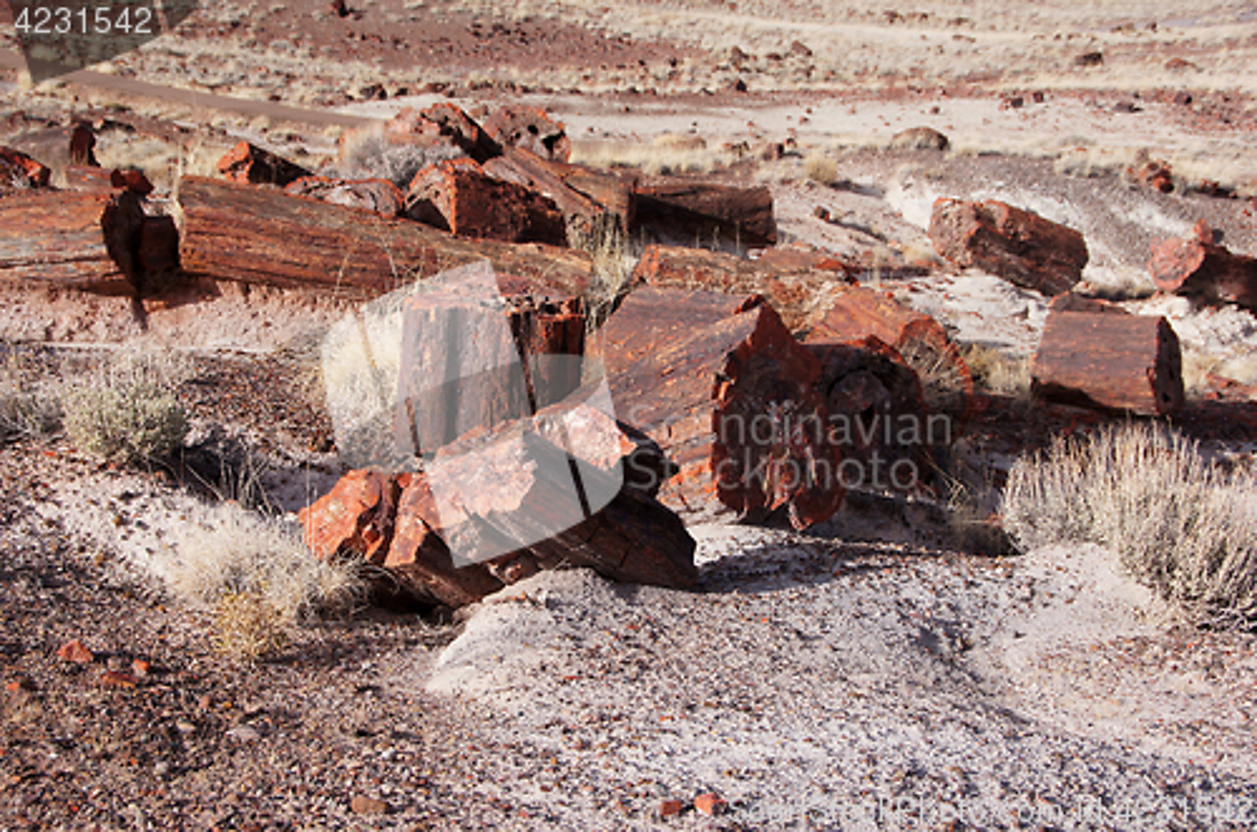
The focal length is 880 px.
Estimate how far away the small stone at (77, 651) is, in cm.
318.9
